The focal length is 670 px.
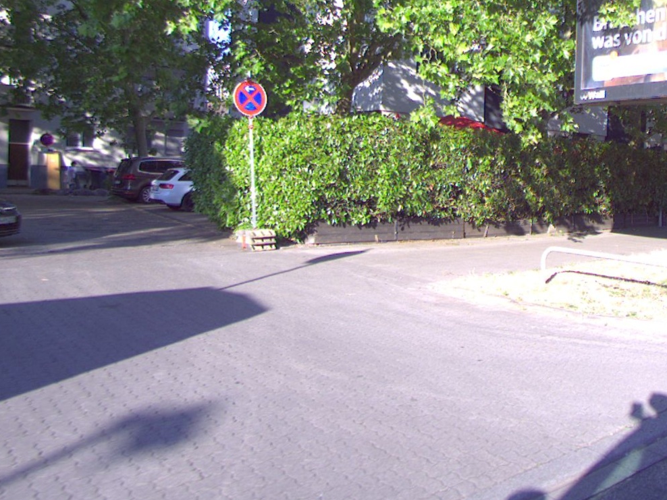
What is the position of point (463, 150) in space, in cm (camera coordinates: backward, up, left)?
(-1399, 205, -278)

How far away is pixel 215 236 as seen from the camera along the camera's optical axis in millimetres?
14180

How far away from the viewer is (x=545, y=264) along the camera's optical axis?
32.8 ft

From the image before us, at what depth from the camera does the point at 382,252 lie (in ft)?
37.9

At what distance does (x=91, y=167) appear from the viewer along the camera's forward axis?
3701 centimetres

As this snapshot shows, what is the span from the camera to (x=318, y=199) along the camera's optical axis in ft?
44.6

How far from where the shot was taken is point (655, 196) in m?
19.2

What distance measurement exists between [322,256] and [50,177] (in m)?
29.0

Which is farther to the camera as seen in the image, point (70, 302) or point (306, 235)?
point (306, 235)

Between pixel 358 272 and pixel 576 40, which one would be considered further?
pixel 576 40

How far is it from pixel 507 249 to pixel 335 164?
416 centimetres

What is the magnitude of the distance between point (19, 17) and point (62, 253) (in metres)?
17.2

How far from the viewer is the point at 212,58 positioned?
15.0 meters

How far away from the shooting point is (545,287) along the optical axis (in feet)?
26.3

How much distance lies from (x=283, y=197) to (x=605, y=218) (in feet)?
34.1

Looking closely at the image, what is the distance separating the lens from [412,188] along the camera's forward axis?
511 inches

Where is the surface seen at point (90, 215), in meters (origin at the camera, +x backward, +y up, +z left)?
(-19.79, 0.98, 6.76)

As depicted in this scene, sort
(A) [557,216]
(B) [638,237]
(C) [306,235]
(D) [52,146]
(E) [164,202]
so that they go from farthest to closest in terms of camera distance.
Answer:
(D) [52,146]
(E) [164,202]
(A) [557,216]
(B) [638,237]
(C) [306,235]

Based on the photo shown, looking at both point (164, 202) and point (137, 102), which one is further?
point (137, 102)

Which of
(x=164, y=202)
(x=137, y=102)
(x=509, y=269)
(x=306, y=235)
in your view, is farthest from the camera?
(x=137, y=102)

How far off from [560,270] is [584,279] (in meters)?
0.79

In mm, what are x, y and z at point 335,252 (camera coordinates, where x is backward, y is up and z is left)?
(-11350, -21, -55)

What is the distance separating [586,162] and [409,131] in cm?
637
